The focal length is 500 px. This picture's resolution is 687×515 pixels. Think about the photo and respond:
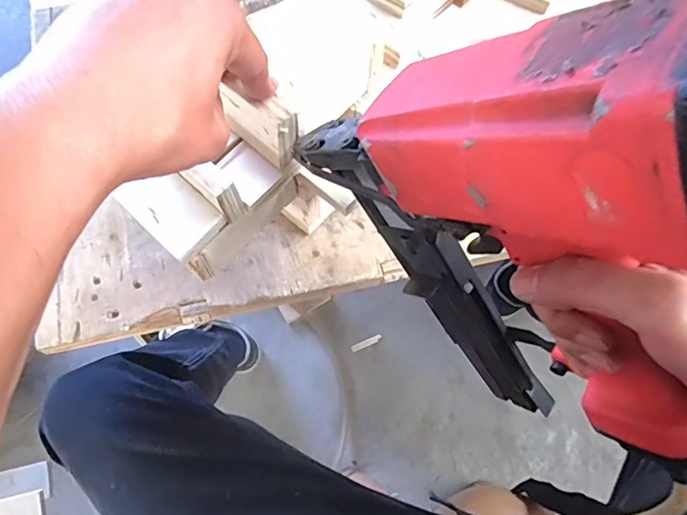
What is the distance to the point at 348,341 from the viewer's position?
3.491 feet

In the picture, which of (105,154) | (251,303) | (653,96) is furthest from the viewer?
(251,303)

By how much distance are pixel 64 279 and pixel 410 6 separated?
1.177 ft

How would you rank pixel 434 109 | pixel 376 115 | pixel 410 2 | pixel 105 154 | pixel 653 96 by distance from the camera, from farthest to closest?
pixel 410 2, pixel 376 115, pixel 434 109, pixel 105 154, pixel 653 96

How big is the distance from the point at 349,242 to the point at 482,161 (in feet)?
0.888

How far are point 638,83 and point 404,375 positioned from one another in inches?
37.74

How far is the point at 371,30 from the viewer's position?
38.0 cm

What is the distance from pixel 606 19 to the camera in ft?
0.547

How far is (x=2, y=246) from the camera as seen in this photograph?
150 millimetres

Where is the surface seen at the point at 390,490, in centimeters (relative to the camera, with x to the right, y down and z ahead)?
(8.7, 44.6, 98.0)

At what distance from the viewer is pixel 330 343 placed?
106.0 centimetres

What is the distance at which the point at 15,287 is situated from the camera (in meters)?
0.154

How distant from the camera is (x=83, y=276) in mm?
419

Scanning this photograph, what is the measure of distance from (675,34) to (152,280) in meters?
0.386

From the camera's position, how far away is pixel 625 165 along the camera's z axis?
0.494ft

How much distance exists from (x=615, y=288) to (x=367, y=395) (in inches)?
34.33

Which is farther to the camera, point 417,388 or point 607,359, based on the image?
point 417,388

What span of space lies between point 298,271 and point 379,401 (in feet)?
2.218

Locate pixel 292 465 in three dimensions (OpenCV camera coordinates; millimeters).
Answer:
(-49, 194, 469)

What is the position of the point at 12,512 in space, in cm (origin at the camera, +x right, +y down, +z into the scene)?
(-53.0, 40.9, 75.8)

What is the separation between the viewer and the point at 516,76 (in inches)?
6.80

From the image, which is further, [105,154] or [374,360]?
[374,360]

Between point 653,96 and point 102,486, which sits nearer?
point 653,96
